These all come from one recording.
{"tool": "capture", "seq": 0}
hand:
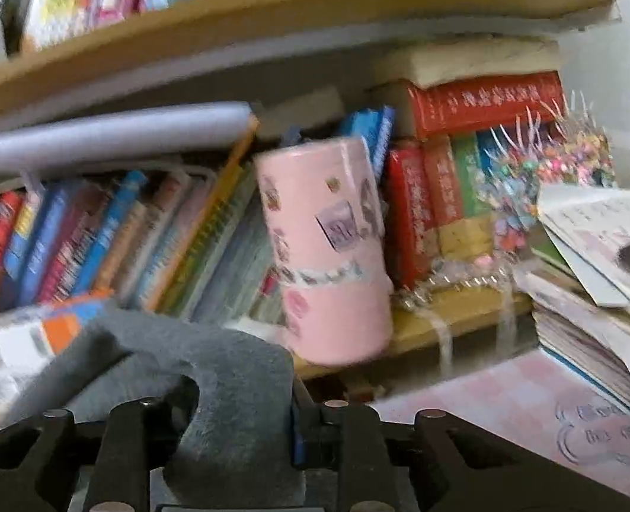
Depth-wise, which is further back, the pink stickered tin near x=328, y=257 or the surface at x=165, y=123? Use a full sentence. Ranking the pink stickered tin near x=328, y=257 and the surface at x=165, y=123 by depth, the farther comes out as the pink stickered tin near x=328, y=257.
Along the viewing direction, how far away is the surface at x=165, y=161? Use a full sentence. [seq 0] From the lens, the surface at x=165, y=161 is about 36.2 centimeters away.
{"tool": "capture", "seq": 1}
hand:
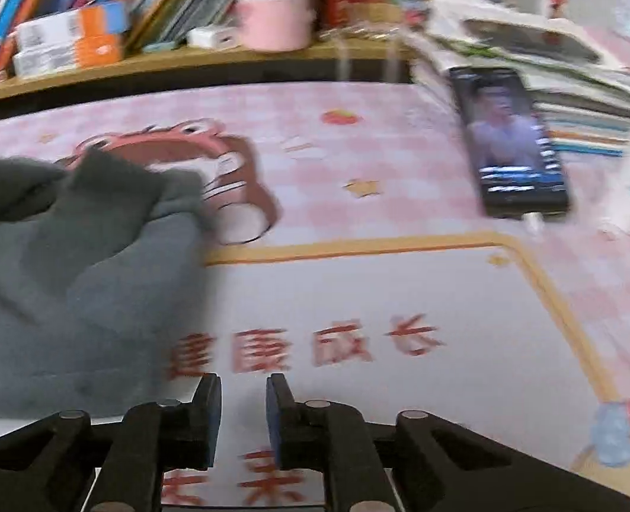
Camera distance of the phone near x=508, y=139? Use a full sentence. The phone near x=508, y=139 appears at a camera distance of 32.7 centimeters.
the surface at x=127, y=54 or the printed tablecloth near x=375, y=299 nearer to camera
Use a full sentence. Looking at the surface at x=127, y=54 and the printed tablecloth near x=375, y=299, the camera sits closer to the printed tablecloth near x=375, y=299.
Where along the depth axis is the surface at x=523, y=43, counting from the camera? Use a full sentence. Relative to the camera, the surface at x=523, y=43 sits at a depth of 40.1 centimeters.
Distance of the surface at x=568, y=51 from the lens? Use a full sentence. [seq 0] The distance between the camera and the surface at x=568, y=51 comes out to 43.0 centimeters.
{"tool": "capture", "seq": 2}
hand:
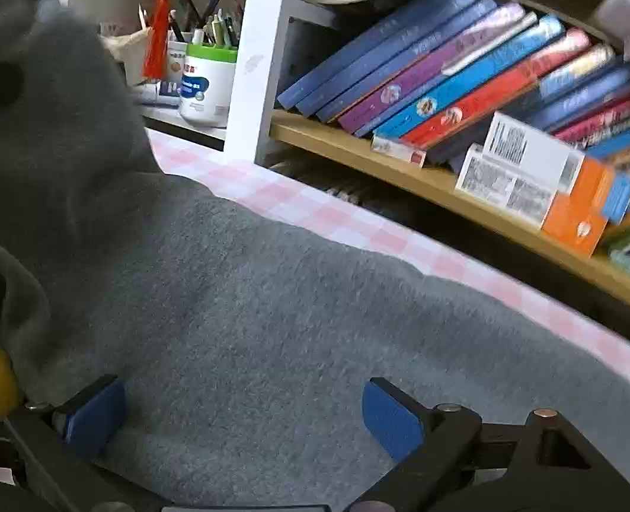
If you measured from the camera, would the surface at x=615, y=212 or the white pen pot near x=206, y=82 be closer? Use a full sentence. Comparing the surface at x=615, y=212 and the white pen pot near x=206, y=82, the smaller distance from the camera belongs to the surface at x=615, y=212.
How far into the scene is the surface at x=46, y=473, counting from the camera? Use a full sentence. The estimated depth of the surface at x=46, y=473 from the camera is 5.5 centimeters.
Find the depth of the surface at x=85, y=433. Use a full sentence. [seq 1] The surface at x=85, y=433 appears at a camera distance of 7.4 centimeters.
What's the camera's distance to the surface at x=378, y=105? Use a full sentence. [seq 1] From where the picture was taken, the surface at x=378, y=105 is about 47.0 centimeters away.
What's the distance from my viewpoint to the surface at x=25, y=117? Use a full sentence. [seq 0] The distance between the camera and the surface at x=25, y=117 comes out to 35.9 centimeters.
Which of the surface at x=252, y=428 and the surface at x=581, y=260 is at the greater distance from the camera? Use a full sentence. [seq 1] Of the surface at x=252, y=428 and the surface at x=581, y=260, the more distant from the viewpoint is the surface at x=581, y=260.
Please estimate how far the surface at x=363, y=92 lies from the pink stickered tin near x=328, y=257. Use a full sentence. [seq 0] The distance separating the surface at x=363, y=92 and the pink stickered tin near x=328, y=257 is roughly 25.0 centimeters.
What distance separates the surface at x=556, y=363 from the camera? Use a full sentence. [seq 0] The surface at x=556, y=363 is at a depth of 33.8 centimeters.
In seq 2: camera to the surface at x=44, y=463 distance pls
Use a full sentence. From the lens, the surface at x=44, y=463 is about 5.8 centimeters away.
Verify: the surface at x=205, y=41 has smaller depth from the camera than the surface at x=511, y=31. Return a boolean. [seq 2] False
